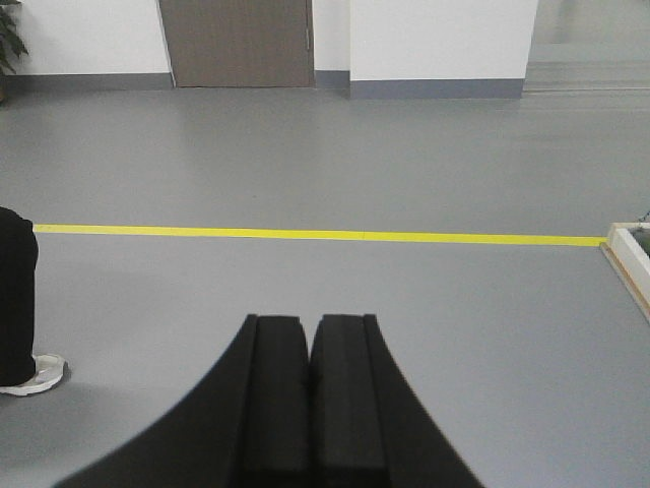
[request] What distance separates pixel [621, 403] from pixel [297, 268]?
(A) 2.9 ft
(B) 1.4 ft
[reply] A
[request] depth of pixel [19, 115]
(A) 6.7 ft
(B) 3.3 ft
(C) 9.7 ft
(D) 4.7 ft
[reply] C
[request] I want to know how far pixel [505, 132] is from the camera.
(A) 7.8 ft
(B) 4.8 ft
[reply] A
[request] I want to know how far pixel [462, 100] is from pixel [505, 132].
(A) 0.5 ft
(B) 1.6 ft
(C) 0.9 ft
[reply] B
